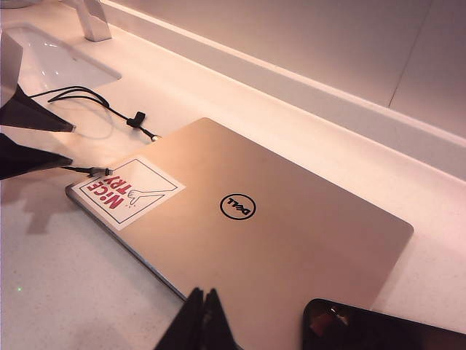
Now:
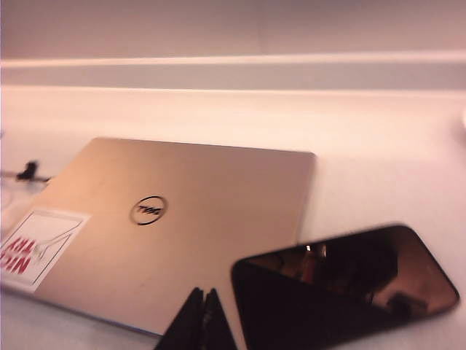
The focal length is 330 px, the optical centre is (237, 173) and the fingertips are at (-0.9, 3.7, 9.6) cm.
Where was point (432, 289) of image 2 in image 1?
out of view
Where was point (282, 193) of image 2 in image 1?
[372, 253]
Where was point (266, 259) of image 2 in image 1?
[349, 315]
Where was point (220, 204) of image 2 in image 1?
[306, 234]
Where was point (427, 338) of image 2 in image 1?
out of view
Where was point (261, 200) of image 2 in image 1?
[349, 249]
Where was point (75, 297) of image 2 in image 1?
[153, 254]
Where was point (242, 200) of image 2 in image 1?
[329, 241]
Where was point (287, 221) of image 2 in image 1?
[370, 283]
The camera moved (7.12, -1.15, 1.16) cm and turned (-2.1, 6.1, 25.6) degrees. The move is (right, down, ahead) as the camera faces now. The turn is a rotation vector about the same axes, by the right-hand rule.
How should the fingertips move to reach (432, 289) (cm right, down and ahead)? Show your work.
Match in image 1: out of view, so can't triangulate
Estimated depth: about 25.4 cm
Right of the camera: about 14.9 cm
Down from the camera: about 8.8 cm
Offset = (right, down, depth) - fingertips = (14.9, 8.8, 25.4) - (-0.9, 3.7, 9.6) = (15.8, 5.1, 15.8) cm
Would the fingertips close on that exact spot? no
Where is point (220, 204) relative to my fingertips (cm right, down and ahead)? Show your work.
Match in image 1: (306, 234)
Lens distortion: small
Corrected for the turn = (306, 234) rotated by (2.1, -6.1, -25.6) degrees = (287, 194)
Shift in x = 287 - 220 = 67 px
Pixels from centre = 287 - 237 = 50 px
Depth = (focal length * move right - pixels from centre * move ahead) / shift = (330 * 7.12 - 50 * 1.16) / 67 = (2349.6 - 58) / 67 = 2291.6 / 67 = 34.2 cm
Right of the camera = (x - centre x) * depth / focal length = (220 - 237) * 34.2 / 330 = -1.8 cm
Down from the camera = (y - centre y) * depth / focal length = (204 - 173) * 34.2 / 330 = 3.2 cm
Offset = (right, down, depth) - fingertips = (-1.8, 3.2, 34.2) - (-0.9, 3.7, 9.6) = (-0.9, -0.5, 24.6) cm
Would the fingertips close on that exact spot? no
